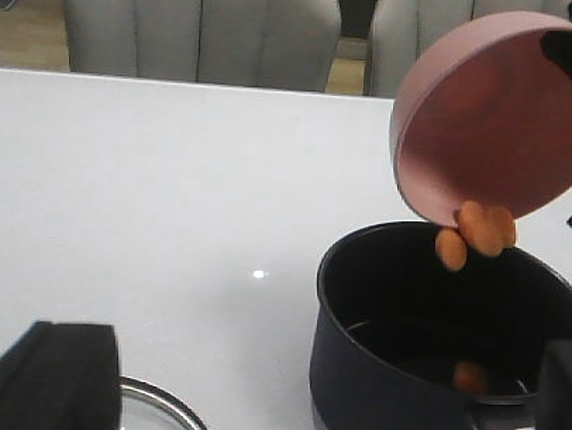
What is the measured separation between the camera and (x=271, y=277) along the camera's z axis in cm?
55.5

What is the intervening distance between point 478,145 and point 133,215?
0.324m

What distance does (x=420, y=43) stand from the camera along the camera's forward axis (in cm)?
132.7

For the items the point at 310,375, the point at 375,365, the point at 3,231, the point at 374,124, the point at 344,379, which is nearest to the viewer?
the point at 375,365

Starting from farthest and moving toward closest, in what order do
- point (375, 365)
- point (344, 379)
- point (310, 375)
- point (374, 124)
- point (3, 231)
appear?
point (374, 124), point (3, 231), point (310, 375), point (344, 379), point (375, 365)

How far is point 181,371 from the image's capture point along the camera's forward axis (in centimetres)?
45.7

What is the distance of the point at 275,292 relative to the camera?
21.15 inches

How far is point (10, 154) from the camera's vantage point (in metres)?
0.681

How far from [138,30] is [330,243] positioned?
0.819 meters

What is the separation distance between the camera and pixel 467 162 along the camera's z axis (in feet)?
1.364

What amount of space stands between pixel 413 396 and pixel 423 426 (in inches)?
0.83

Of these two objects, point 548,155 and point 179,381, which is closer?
point 548,155

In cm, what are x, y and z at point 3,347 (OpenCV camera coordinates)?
(-18.1, 8.5, 46.2)

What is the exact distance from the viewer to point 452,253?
1.264 ft

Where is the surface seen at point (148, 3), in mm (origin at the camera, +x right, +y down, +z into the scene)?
(-245, -380, 1270)

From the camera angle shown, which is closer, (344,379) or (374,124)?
(344,379)

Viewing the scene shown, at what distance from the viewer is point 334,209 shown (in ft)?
2.173

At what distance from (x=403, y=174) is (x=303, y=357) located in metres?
0.159

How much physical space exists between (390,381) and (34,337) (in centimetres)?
27.9

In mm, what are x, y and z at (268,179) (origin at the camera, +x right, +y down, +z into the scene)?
(-18, -36, 700)

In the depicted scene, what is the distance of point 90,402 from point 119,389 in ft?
0.038

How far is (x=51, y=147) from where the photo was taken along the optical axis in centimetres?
70.4

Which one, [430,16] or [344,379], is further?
[430,16]
